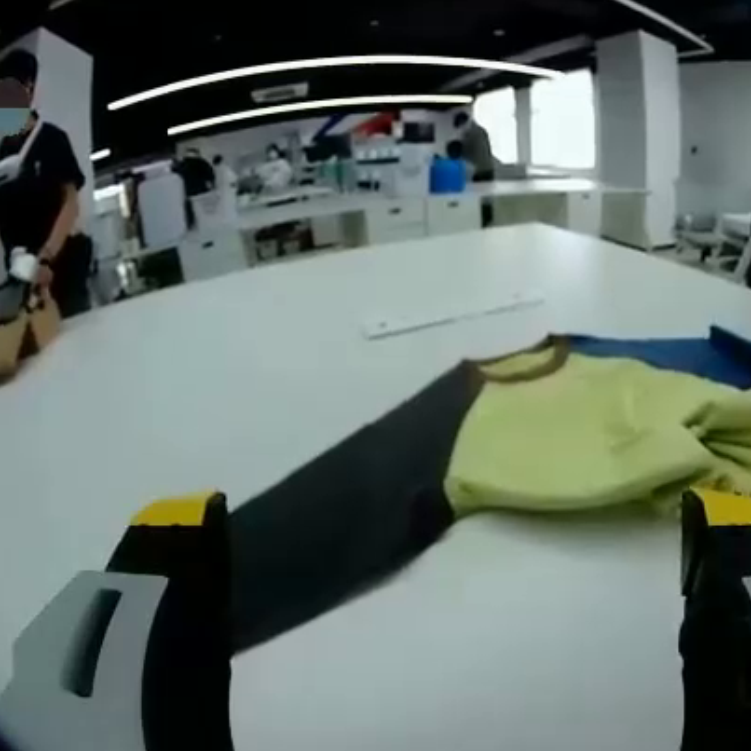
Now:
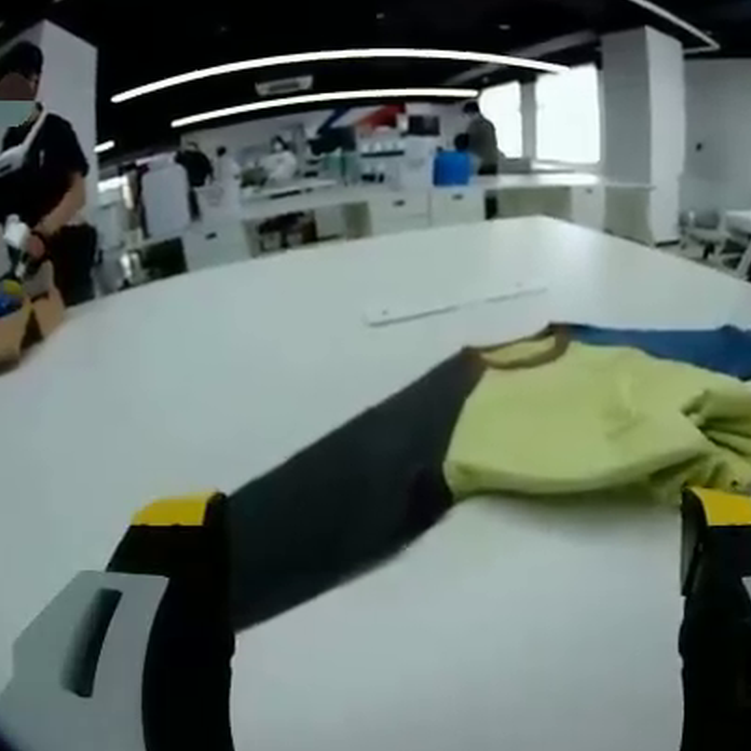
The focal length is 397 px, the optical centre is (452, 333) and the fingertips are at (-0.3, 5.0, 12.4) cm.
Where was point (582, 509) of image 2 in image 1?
[585, 525]
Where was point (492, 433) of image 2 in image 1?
[494, 448]
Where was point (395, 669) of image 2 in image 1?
[401, 686]
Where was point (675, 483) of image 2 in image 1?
[677, 496]
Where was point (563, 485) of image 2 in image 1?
[566, 502]
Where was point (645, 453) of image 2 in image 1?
[648, 469]
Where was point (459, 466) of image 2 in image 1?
[460, 484]
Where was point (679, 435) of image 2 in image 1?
[681, 449]
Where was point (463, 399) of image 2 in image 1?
[462, 414]
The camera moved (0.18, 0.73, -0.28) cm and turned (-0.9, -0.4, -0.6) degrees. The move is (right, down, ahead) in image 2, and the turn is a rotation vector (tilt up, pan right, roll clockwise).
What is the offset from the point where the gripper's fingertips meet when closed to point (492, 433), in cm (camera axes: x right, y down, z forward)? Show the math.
Match in image 1: (494, 448)
Lens distortion: small
Corrected for the turn = (494, 448) rotated by (0.9, 0.4, 0.6) degrees = (495, 442)
Shift in y = 442 - 433 = 9 px, too small to triangulate
Depth by eye ≈ 31.3 cm
Right of the camera ≈ 3.2 cm
Down from the camera ≈ 8.1 cm
From the fingertips = (right, down, depth) - fingertips = (3.2, 8.1, 31.3) - (-0.3, 5.0, 12.4) = (3.5, 3.1, 18.9) cm
If I closed now, would that point be between the fingertips? no
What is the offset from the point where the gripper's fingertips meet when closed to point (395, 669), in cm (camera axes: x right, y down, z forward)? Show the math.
Match in image 1: (401, 686)
Lens distortion: too large to triangulate
Depth by eye ≈ 14.7 cm
Right of the camera ≈ -2.9 cm
Down from the camera ≈ 17.3 cm
From the fingertips = (right, down, depth) - fingertips = (-2.9, 17.3, 14.7) - (-0.3, 5.0, 12.4) = (-2.6, 12.3, 2.3) cm
If I closed now, would that point be between the fingertips? no
